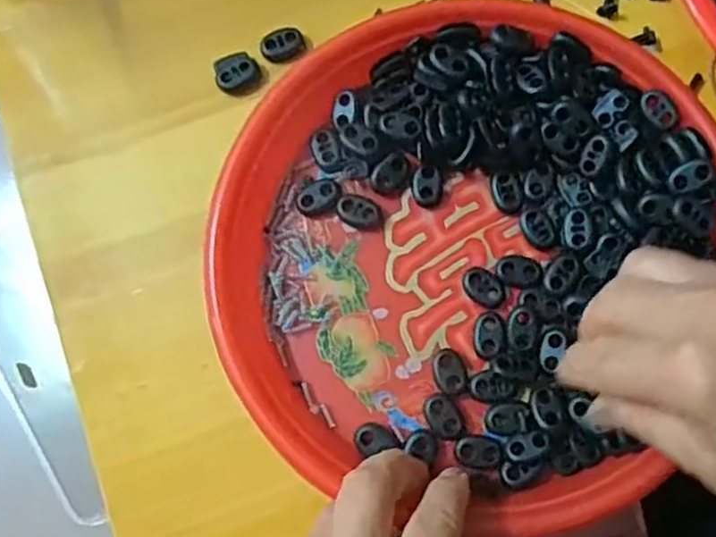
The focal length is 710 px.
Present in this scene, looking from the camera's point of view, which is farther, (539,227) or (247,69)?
(247,69)

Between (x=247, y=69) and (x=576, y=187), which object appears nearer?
(x=576, y=187)

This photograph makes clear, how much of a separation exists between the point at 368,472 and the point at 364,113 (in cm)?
16.7

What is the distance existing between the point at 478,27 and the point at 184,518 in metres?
0.262

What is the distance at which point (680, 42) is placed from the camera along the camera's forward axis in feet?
1.119

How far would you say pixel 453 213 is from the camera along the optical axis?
334 millimetres

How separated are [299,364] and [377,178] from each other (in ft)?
0.306

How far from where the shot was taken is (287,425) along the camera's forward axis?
30.1cm

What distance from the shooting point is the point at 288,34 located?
359 mm

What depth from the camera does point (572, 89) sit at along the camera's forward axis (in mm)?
318

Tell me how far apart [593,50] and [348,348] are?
0.181m

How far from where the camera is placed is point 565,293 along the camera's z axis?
309 millimetres

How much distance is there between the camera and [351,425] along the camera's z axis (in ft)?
1.054

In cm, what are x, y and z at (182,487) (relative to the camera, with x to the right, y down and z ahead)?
(-7.7, 9.9, 33.5)

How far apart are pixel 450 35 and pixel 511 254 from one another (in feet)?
0.353

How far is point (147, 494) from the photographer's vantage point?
1.080 ft

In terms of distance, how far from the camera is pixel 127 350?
338 millimetres

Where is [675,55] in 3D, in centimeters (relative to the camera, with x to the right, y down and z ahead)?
(16.2, -10.9, 34.4)

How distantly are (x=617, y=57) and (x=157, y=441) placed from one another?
0.276 metres

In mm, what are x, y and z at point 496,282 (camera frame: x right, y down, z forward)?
(64, 7, 320)

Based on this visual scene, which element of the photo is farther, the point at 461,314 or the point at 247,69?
the point at 247,69
